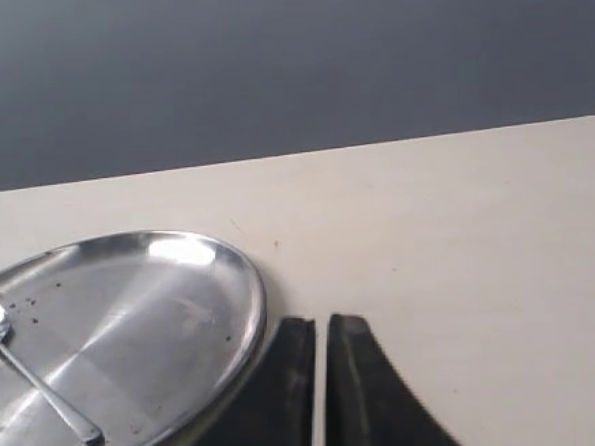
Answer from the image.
- Point to the plate, then give the depth in cm.
- 185,297, 48 cm
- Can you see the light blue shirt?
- No
- Checking: how far is point 192,191 from my camera right now? I need it in cm. No need to be exact.
- Approximately 63 cm
- Do you see a spoon anywhere?
- Yes
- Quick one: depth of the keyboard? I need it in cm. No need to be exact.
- Not visible
